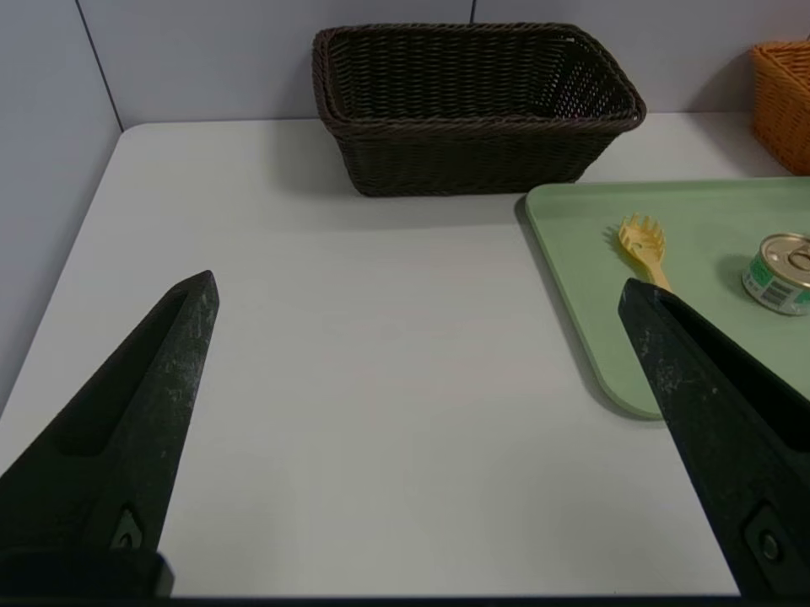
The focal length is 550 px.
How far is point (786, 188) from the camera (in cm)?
56.6
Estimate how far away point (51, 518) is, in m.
0.065
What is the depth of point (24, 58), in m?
0.440
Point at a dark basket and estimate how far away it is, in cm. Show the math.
Position in the image: (528, 127)
Opposite edges: (319, 112), (643, 103)
Size in pixels = sqrt((643 - 319)^2 + (112 - 103)^2) = 324 px
Real size: about 29.1 cm
Depth = focal length * real size / size in pixels = 550 * 29.1 / 324 = 49.4 cm
